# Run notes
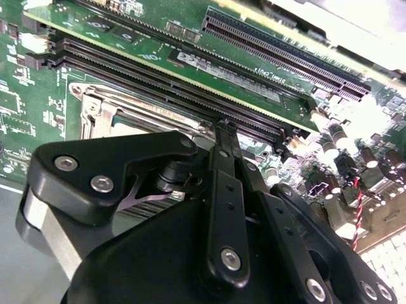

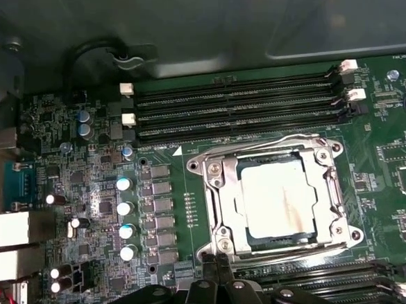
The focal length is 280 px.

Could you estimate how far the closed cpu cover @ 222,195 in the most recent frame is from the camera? 168 millimetres.
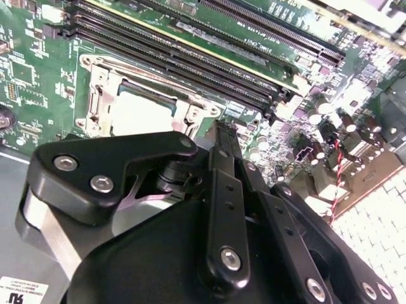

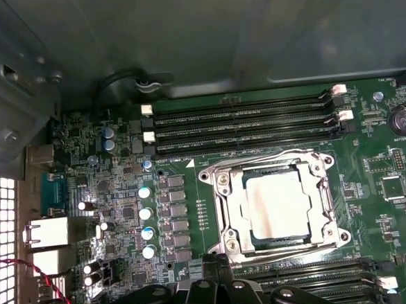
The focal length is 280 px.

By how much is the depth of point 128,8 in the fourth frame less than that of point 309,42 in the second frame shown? 51 millimetres.
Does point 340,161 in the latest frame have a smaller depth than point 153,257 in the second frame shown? No.
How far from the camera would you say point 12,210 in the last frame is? 157 millimetres.
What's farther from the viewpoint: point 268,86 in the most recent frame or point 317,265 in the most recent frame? Point 268,86 in the most recent frame.
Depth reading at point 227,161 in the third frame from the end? 173 millimetres.
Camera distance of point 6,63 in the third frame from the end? 135 millimetres.
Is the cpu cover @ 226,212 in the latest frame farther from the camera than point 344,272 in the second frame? Yes.
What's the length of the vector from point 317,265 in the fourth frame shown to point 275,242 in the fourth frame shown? 33 millimetres.
